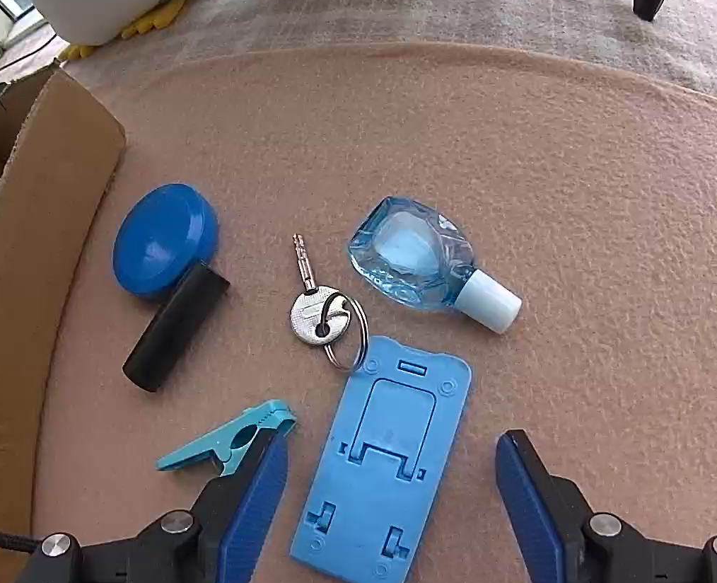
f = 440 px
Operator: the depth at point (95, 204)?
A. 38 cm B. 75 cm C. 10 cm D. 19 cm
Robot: D
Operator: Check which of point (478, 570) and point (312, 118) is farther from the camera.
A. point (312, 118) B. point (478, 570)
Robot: A
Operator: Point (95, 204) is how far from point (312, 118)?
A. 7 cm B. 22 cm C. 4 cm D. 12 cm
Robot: D
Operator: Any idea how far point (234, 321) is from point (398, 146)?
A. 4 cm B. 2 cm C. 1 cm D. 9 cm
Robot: D
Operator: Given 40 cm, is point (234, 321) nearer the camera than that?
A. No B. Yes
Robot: B
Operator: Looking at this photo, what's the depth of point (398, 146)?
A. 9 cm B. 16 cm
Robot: B
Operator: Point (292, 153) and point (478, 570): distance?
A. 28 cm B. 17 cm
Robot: B
